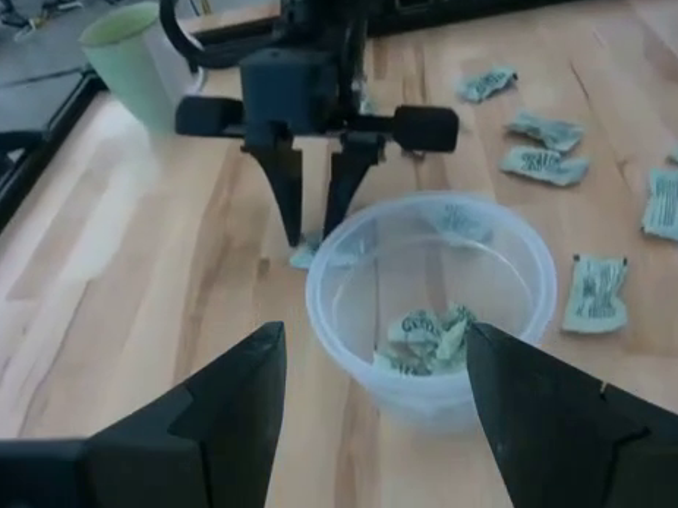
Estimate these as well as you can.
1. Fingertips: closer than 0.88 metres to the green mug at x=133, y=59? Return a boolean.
true
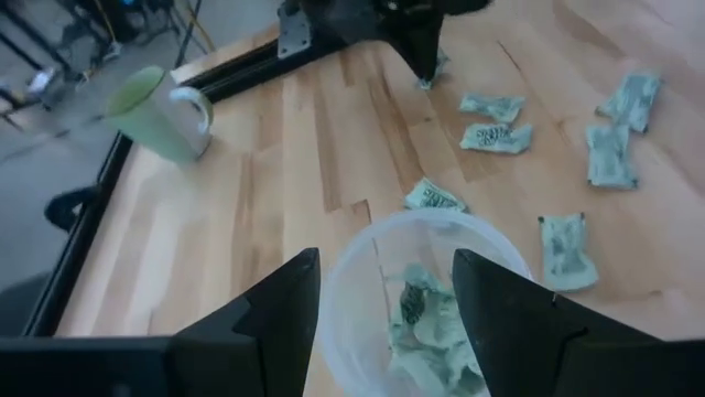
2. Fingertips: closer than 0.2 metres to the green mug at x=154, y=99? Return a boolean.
false
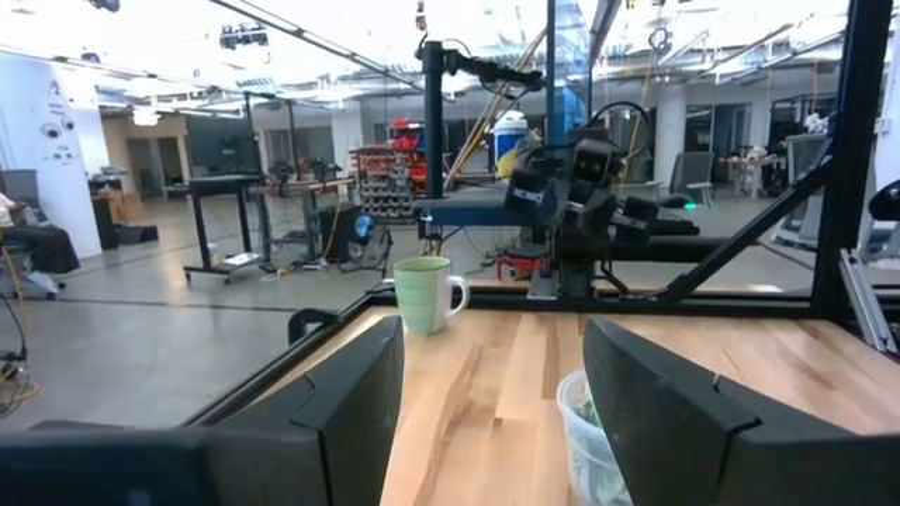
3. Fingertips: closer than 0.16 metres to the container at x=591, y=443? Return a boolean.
false
